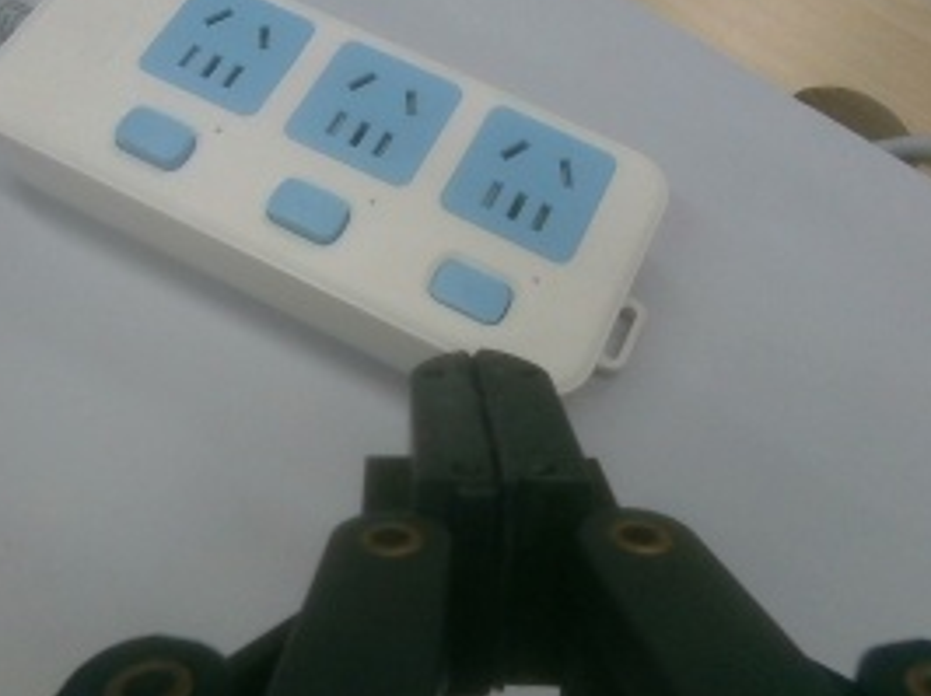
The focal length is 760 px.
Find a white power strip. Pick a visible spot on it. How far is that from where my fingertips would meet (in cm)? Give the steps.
Where the fingertips would meet: pixel (465, 407), depth ≈ 11.2 cm
White power strip: pixel (435, 218), depth ≈ 18.0 cm
Ahead = object depth - fingertip depth = 18.0 - 11.2 = 6.8 cm
Right of the fingertips ≈ -0.1 cm
Down from the fingertips ≈ -4.1 cm
Total distance = √(ahead² + right² + down²) = √(6.8² + (-0.1)² + (-4.1)²) = 7.9 cm
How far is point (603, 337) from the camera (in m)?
0.17
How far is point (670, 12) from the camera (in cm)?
27.3
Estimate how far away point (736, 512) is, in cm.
19.1
